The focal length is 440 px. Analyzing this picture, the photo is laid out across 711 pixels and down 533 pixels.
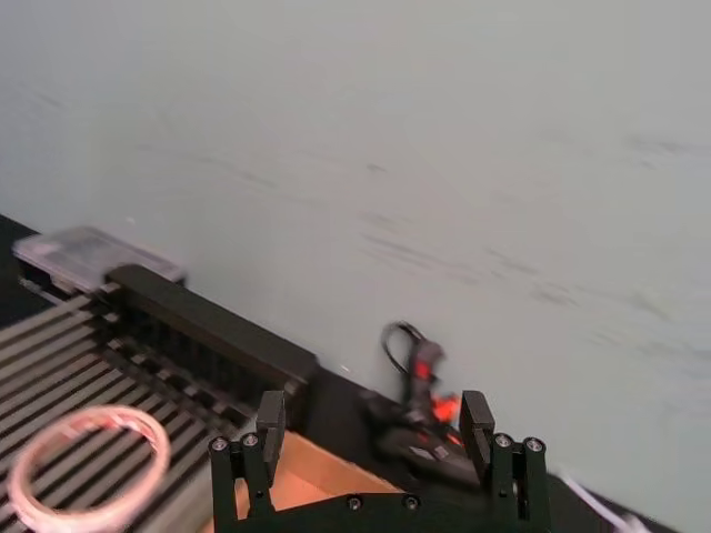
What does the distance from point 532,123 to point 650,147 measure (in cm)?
7.0

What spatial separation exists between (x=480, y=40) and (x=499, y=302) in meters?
0.187

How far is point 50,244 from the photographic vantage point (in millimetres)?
478

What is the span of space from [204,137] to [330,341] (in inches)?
9.10

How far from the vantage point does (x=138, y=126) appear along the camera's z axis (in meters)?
0.448

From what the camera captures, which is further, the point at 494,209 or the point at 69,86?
the point at 69,86

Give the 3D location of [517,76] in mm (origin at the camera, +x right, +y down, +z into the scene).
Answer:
(102, -127, 280)

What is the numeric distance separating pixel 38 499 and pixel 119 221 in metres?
0.321

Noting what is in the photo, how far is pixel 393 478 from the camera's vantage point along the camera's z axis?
1.173 ft

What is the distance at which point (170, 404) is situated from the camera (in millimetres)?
367

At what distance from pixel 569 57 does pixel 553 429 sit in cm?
28.5

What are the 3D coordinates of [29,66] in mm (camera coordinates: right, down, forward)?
(-372, -234, 490)

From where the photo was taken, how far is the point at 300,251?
41.1 centimetres

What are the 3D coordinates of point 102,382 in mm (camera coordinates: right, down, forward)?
(-219, 94, 372)

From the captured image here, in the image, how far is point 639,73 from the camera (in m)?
0.252

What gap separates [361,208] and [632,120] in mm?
197

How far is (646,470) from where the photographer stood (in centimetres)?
34.6

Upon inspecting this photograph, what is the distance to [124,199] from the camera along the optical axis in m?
0.498

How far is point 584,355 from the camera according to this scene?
1.083ft

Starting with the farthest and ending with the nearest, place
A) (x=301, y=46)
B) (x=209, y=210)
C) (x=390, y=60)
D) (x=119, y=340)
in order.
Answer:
(x=209, y=210), (x=119, y=340), (x=301, y=46), (x=390, y=60)

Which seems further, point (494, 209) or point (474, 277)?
point (474, 277)

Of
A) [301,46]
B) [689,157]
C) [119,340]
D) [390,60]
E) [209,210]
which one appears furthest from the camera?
[209,210]

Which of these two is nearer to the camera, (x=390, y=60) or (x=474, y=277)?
(x=390, y=60)
